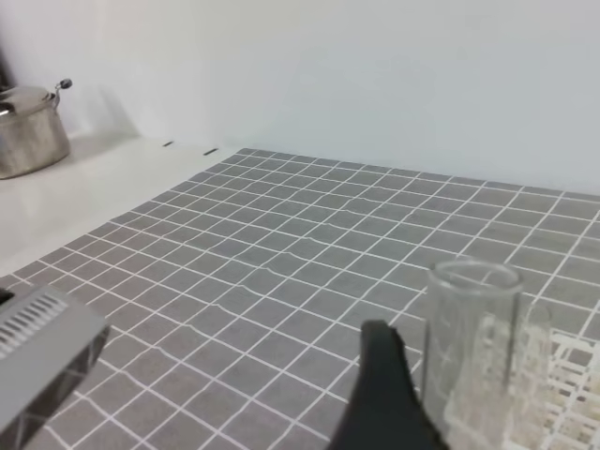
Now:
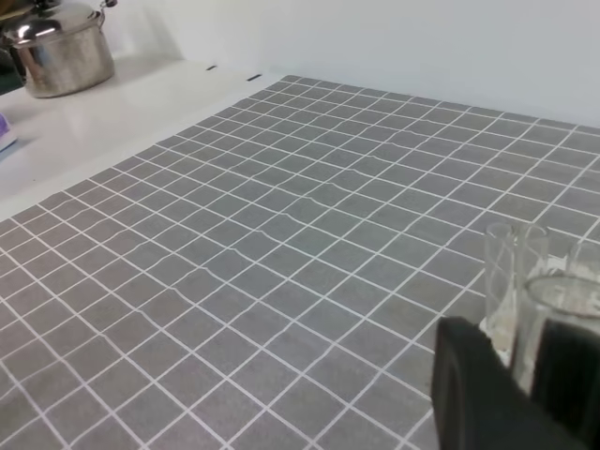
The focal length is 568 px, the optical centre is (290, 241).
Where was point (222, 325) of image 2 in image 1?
[175, 409]
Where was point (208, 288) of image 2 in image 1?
[161, 369]
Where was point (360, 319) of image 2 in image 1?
[320, 392]
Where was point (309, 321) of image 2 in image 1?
[268, 398]
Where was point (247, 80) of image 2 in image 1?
[204, 154]
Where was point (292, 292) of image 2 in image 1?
[248, 368]
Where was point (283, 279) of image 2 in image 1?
[240, 354]
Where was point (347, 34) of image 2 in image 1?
[298, 108]
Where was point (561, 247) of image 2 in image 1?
[517, 306]
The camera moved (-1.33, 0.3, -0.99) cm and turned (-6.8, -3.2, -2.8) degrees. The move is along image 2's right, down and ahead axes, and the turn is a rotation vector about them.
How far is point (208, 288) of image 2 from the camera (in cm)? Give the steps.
In image 1: (161, 369)
Lens distortion: small
Without the rotation = (161, 369) rotated by (6.8, 3.2, 2.8) degrees = (192, 293)
Disparity in x = 192 − 208 = -16 px
Pixels from centre = 192 − 290 = -98 px
Depth = (focal length × move right − pixels from centre × move ahead) ÷ disparity = (568 × (-1.33) − (-98) × (-0.99)) ÷ (-16) = (-755.44 − 97.02) ÷ (-16) = -852.46 ÷ (-16) = 53.3 cm
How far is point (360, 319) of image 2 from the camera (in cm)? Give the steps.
In image 1: (320, 392)
Lens distortion: small
Without the rotation = (320, 392) rotated by (6.8, 3.2, 2.8) degrees = (345, 324)
Disparity in x = 345 − 360 = -15 px
Pixels from centre = 345 − 290 = 55 px
Depth = (focal length × move right − pixels from centre × move ahead) ÷ disparity = (568 × (-1.33) − 55 × (-0.99)) ÷ (-15) = (-755.44 − (-54.45)) ÷ (-15) = -700.99 ÷ (-15) = 46.7 cm
